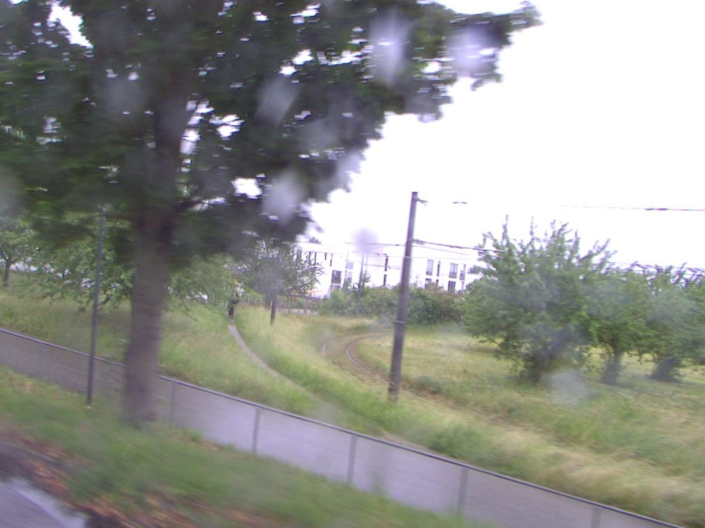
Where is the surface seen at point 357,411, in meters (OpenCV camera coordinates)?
(0.14, 4.19, 17.58)

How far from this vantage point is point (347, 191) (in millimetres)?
7164

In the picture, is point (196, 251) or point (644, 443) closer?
point (196, 251)

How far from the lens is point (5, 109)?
17.0 feet

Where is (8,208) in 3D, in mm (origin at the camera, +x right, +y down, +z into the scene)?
(-3625, -574, 6053)

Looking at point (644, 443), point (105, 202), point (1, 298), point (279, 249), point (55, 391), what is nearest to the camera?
point (105, 202)

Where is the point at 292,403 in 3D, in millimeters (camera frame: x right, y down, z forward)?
(-1649, 3614, 15944)

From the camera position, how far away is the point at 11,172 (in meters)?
5.11

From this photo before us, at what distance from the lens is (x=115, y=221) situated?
18.5ft

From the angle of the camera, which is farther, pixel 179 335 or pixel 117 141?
pixel 179 335

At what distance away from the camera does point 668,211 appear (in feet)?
51.7

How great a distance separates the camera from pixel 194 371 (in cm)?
1725

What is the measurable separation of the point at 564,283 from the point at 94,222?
70.7 ft

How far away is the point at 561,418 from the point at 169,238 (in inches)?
715

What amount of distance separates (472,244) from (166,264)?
14790mm

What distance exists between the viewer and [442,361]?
3476 centimetres

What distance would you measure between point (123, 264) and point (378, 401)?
1226 cm

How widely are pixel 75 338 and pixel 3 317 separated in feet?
11.3

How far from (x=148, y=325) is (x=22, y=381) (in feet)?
30.9

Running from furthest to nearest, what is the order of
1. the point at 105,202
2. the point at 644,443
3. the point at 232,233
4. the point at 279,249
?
the point at 644,443
the point at 279,249
the point at 232,233
the point at 105,202

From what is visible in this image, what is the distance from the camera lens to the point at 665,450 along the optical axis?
18.6 metres

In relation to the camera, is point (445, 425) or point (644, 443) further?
point (644, 443)

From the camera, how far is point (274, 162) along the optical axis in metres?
5.39
